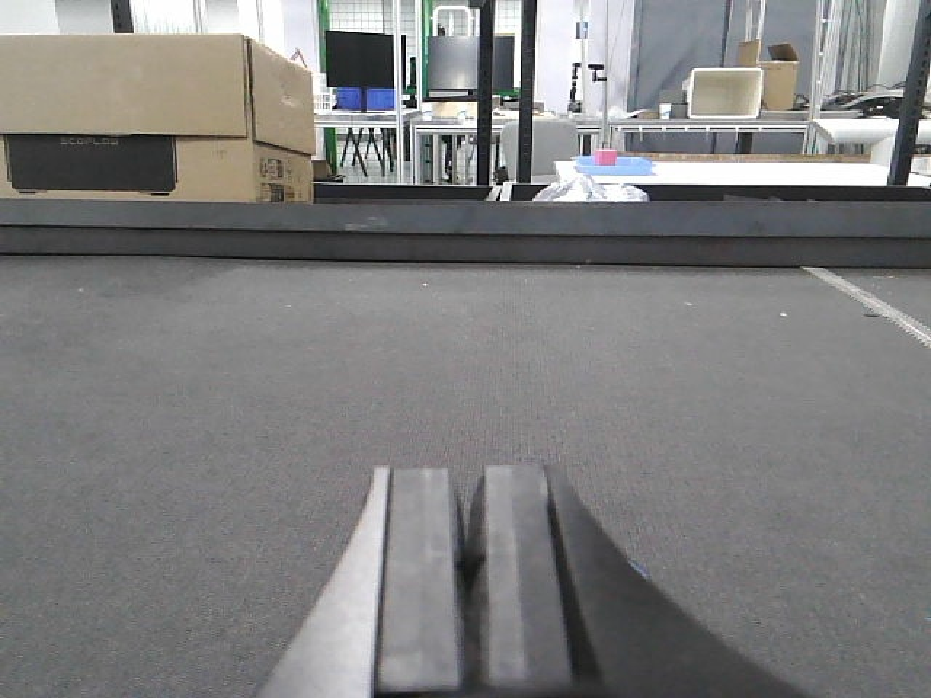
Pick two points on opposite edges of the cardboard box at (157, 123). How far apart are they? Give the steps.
Physical size ≈ 20.6 cm
Endpoints: (157, 35), (157, 195)
Size in pixels = 195 - 35 = 160 px
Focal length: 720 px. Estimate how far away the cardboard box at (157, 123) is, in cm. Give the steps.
Distance from the camera = focal length · physical size / size in pixels = 720 · 20.6 / 160 = 92.7 cm
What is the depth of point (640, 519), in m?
0.41
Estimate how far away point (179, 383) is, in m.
0.59
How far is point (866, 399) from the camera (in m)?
0.55
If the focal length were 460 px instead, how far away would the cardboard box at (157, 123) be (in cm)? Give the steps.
Distance from the camera = focal length · physical size / size in pixels = 460 · 20.6 / 160 = 59.2 cm
